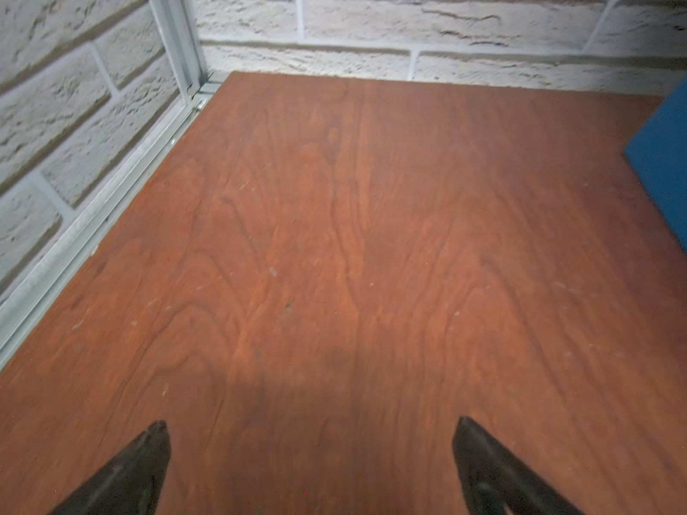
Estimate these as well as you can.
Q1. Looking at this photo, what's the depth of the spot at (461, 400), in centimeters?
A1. 14.6

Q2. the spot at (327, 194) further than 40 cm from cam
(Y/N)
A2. N

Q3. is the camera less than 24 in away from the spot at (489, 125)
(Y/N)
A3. Y

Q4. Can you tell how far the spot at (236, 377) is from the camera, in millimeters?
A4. 145

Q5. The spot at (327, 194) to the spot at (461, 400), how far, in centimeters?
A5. 15.6

